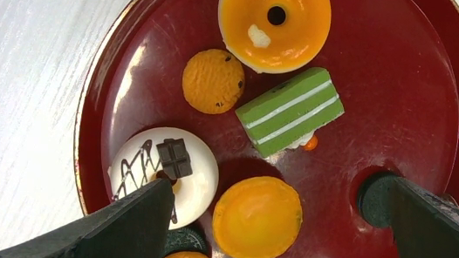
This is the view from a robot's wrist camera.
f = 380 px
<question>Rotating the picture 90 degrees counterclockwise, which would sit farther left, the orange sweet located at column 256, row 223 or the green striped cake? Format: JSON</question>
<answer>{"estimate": "the green striped cake"}</answer>
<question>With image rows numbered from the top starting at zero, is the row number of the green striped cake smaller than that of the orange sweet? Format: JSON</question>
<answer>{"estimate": "yes"}</answer>
